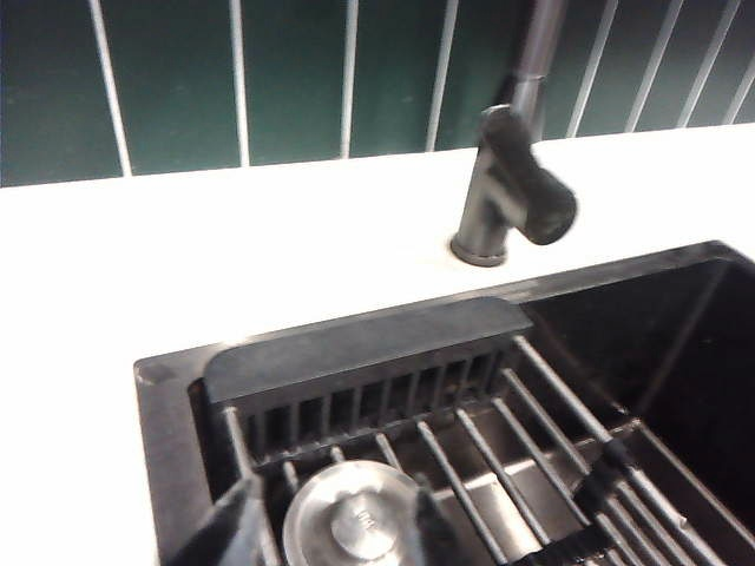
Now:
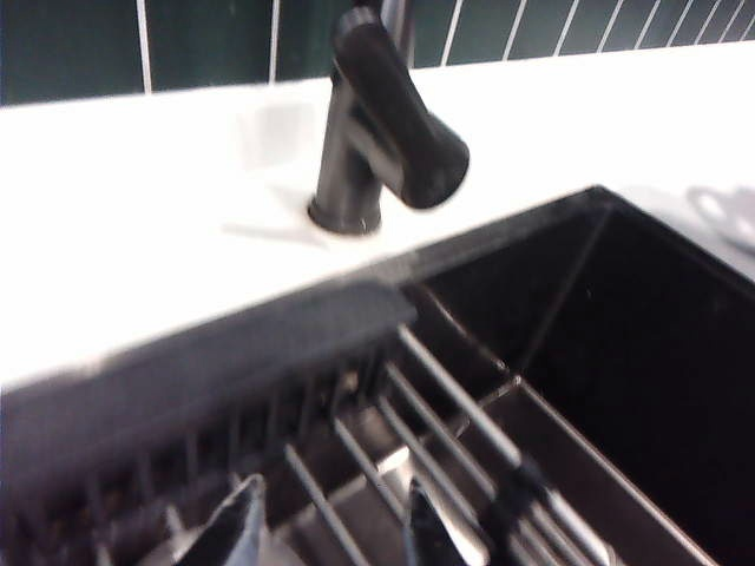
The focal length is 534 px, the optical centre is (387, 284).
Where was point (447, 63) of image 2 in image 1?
[576, 135]
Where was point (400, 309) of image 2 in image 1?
[519, 321]
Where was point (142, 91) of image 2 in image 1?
[339, 157]
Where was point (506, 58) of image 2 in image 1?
[632, 130]
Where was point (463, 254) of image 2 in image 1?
[577, 287]
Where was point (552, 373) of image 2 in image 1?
[671, 419]
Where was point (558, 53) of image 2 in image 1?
[685, 126]
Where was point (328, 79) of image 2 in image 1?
[476, 148]
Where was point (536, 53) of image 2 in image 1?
[661, 126]
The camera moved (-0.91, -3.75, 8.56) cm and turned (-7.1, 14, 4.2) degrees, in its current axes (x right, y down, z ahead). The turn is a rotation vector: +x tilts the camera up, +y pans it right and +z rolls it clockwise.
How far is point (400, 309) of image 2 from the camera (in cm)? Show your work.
In image 1: (519, 321)
Lens distortion: small
Without the rotation = (519, 321) rotated by (7.1, -14, -4.2) degrees = (386, 250)
Parallax in y = 250 - 309 = -59 px
Pixels from centre = 250 - 284 = -34 px
Depth = (focal length * move down - pixels from centre * move ahead) / parallax = (534 * (-3.75) - (-34) * 8.56) / (-59) = (-2002.5 - (-291.04)) / (-59) = -1711.46 / (-59) = 29.0 cm
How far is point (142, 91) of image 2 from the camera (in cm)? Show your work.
In image 1: (339, 157)
Lens distortion: small
Without the rotation = (339, 157) rotated by (7.1, -14, -4.2) degrees = (184, 84)
Parallax in x = 184 - 142 = 42 px
Pixels from centre = 184 - 387 = -203 px
Depth = (focal length * move right - pixels from centre * move ahead) / parallax = (534 * (-0.91) - (-203) * 8.56) / 42 = (-485.94 - (-1737.68)) / 42 = 1251.74 / 42 = 29.8 cm
